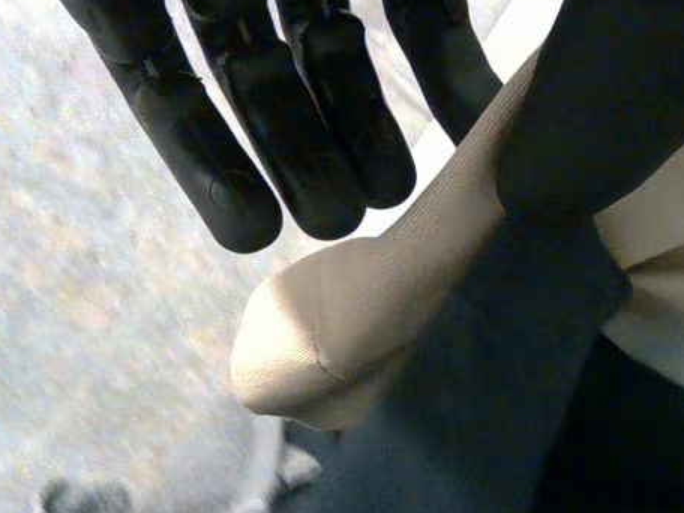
Q1. Is the spot at pixel (290, 246) nearer to the point the photo was taken from than the spot at pixel (18, 126)? (Y/N)
A1. N

Q2. Distance between the spot at pixel (270, 255) and the spot at pixel (51, 185) please
Use centimetres.
A2. 16.0 cm

Q3. What's nearer the camera in this picture, the spot at pixel (38, 351) or the spot at pixel (270, 255)?
A3. The spot at pixel (38, 351)

Q4. The spot at pixel (51, 185) is less than 75 cm from camera, true? (Y/N)
A4. Y

Q5. how far away is the spot at pixel (39, 116) from the camera in this shot
Use centimetres.
A5. 40.5 cm

Q6. Give me the range from the camera to the spot at pixel (59, 74). Use centimetres.
A6. 40.9 cm

Q7. Estimate, in the real 3D scene, the distance from the spot at pixel (38, 351) to the spot at pixel (18, 126). Use centimetres.
A7. 14.9 cm

